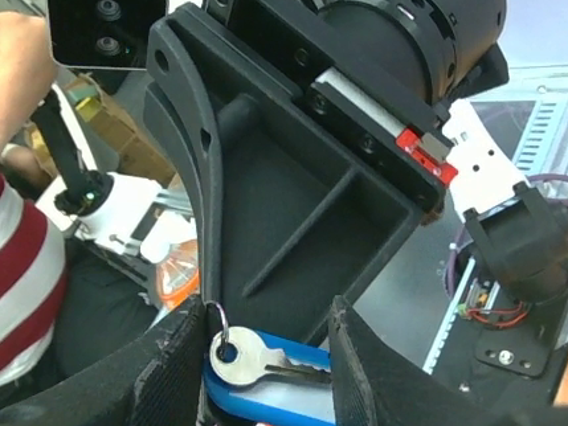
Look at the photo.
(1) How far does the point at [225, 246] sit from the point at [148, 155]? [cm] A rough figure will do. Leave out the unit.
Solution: 267
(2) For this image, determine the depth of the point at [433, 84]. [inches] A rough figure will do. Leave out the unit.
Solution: 8
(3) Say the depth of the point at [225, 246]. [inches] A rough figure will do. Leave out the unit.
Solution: 6
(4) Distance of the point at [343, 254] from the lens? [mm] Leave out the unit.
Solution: 165
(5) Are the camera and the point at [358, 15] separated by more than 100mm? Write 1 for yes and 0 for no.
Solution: 1
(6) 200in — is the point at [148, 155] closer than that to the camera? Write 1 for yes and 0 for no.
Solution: 1
